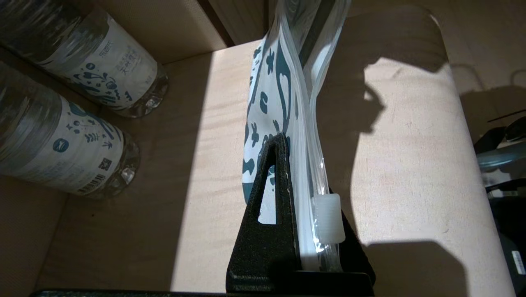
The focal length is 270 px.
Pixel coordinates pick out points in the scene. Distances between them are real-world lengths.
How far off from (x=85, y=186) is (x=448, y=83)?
11.57 inches

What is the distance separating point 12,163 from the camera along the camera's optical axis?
17.5 cm

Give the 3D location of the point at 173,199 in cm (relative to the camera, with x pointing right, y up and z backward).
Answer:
(-7.7, -4.0, -22.6)

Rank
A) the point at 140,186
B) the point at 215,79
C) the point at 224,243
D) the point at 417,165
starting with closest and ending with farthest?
1. the point at 417,165
2. the point at 224,243
3. the point at 140,186
4. the point at 215,79

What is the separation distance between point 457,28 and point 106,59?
1215 millimetres

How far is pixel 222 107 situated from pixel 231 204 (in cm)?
9.3

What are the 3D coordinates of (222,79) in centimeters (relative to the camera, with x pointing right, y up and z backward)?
(-4.1, 7.0, -26.3)

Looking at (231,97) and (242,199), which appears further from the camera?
(231,97)

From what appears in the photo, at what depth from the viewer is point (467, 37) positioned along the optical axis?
3.196 feet

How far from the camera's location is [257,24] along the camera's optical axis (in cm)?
125.0

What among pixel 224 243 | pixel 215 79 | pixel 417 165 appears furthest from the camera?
pixel 215 79

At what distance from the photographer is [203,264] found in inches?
7.61

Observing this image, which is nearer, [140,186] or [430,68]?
[430,68]

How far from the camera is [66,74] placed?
0.710 feet

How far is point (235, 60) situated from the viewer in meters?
0.269

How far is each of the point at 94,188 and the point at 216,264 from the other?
0.415 ft

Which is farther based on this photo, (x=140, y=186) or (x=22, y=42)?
(x=140, y=186)

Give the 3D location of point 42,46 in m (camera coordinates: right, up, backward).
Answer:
(-0.162, 0.076, -0.194)

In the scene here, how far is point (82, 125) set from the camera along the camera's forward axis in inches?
8.04

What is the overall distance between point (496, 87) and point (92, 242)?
3.762ft

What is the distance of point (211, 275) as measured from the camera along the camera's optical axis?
0.187m

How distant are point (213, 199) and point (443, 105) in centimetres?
17.9

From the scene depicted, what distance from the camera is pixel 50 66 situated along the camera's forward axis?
208 mm
